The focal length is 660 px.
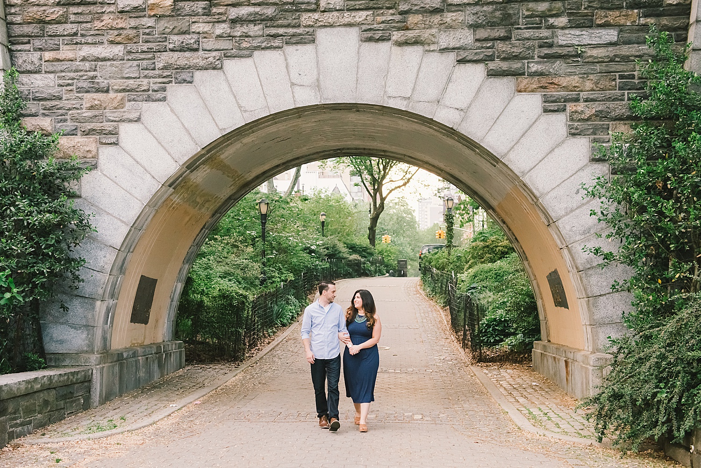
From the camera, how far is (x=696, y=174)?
6.58 meters

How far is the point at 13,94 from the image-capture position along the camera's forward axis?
325 inches

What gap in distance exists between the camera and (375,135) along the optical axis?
1005 centimetres

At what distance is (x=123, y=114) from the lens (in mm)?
8383

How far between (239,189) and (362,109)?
3.60 m

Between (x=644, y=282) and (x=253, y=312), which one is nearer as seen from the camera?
(x=644, y=282)

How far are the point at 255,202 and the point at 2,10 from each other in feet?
35.7

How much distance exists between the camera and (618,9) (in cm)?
792

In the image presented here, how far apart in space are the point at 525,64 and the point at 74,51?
222 inches

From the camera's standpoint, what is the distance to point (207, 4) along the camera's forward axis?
8.21 metres

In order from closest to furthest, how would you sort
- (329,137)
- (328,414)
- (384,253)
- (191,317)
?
(328,414), (329,137), (191,317), (384,253)

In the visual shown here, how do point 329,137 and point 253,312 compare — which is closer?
point 329,137

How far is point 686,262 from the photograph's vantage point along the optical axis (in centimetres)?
701

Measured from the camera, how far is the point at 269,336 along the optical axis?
15562mm

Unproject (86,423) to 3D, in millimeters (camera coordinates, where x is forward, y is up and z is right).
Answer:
(7219, -2062, -2875)

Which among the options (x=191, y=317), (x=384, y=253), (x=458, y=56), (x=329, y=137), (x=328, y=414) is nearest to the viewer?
(x=328, y=414)

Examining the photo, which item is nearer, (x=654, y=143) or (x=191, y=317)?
(x=654, y=143)

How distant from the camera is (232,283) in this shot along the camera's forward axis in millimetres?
13461

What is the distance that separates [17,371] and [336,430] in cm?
385

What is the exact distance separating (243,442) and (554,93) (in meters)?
5.33

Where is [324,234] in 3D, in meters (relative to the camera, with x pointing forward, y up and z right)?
(35.03, -0.01, -1.39)

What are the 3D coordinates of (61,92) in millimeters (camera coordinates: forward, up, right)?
(8445, 1799, -3673)

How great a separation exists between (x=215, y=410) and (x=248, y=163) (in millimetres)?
3863
